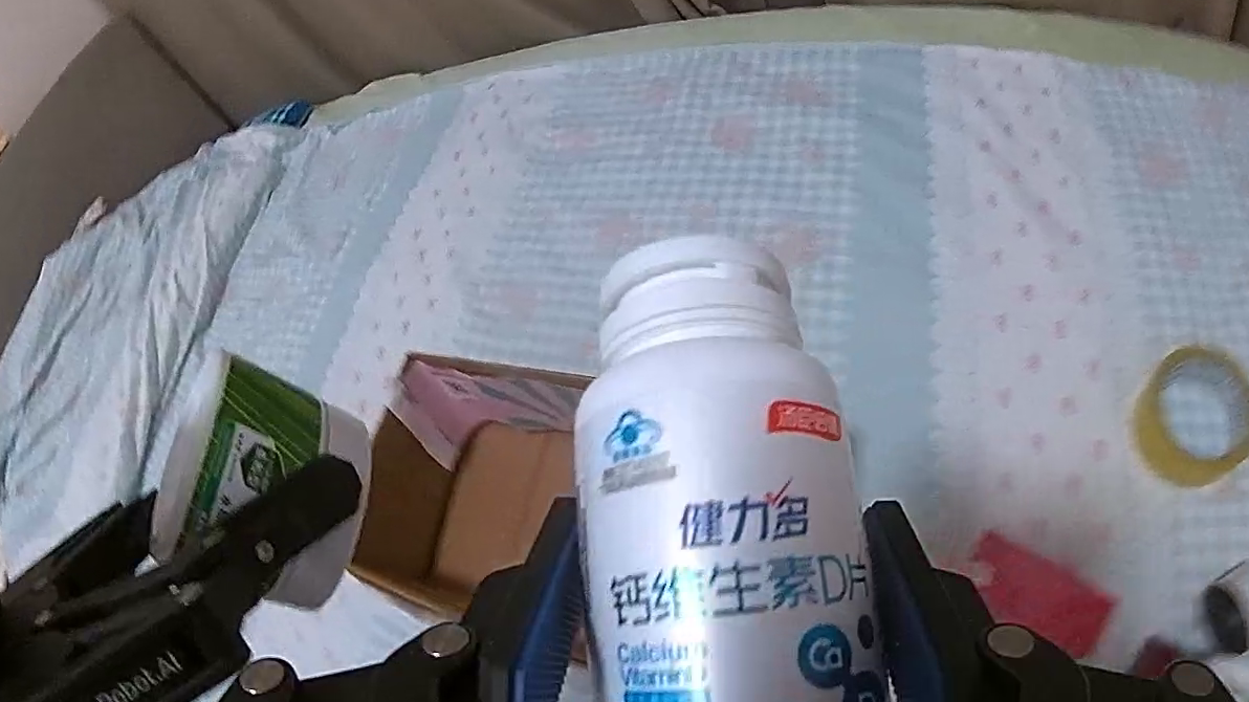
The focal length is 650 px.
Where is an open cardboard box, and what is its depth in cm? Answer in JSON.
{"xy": [470, 486], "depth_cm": 43.7}
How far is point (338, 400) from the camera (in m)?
0.516
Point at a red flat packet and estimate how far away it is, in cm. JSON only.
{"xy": [1036, 586], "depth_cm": 30.0}
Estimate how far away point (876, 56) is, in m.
0.550
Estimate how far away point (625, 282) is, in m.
0.124
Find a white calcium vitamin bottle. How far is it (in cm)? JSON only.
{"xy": [722, 580], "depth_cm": 8.8}
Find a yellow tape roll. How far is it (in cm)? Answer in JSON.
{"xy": [1198, 429], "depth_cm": 33.9}
